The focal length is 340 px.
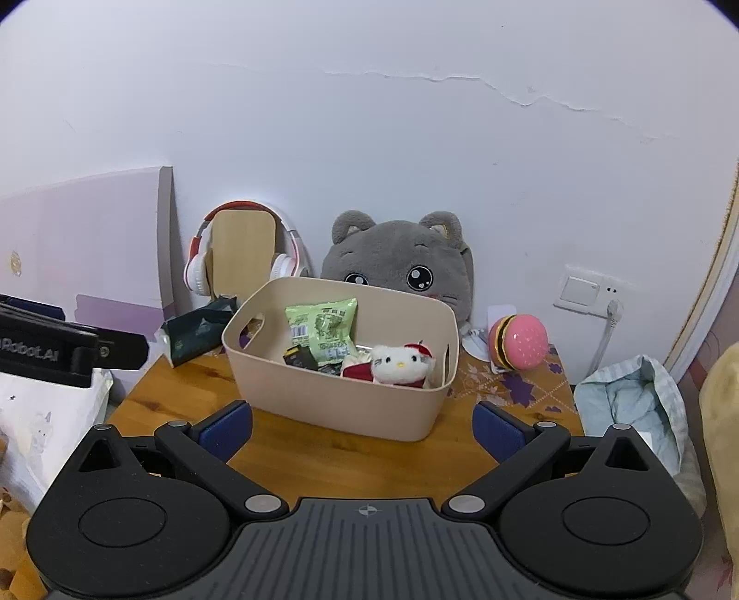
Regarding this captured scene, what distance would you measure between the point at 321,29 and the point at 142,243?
1.734 feet

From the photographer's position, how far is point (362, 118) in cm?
48.2

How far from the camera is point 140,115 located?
0.502 meters

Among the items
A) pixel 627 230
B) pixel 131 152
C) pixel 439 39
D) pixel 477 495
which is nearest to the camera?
pixel 477 495

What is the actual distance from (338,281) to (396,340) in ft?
0.447

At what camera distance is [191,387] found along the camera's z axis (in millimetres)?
488

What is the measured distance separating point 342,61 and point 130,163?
49.9cm

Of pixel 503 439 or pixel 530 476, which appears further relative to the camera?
pixel 503 439

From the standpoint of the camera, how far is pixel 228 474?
6.7 centimetres

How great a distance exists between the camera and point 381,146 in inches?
19.84

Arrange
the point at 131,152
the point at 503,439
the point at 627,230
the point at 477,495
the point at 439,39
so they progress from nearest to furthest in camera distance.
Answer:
1. the point at 477,495
2. the point at 503,439
3. the point at 439,39
4. the point at 627,230
5. the point at 131,152

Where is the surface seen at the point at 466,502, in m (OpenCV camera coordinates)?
(0.019, 0.034, 0.058)

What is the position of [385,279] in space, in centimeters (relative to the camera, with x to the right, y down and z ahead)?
(3.1, -7.3, 55.5)

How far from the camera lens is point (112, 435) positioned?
2.80 inches

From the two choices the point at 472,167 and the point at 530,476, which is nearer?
the point at 530,476

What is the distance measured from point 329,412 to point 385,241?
283 mm

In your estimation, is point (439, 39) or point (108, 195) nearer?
point (439, 39)

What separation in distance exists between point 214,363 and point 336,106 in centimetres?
46.8

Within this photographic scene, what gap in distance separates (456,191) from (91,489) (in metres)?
0.578

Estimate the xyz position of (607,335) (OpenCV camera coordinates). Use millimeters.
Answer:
(521, 22, 621)

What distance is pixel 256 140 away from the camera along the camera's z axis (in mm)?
523

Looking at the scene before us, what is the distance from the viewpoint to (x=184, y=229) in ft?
2.102

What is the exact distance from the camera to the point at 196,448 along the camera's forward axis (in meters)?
0.076
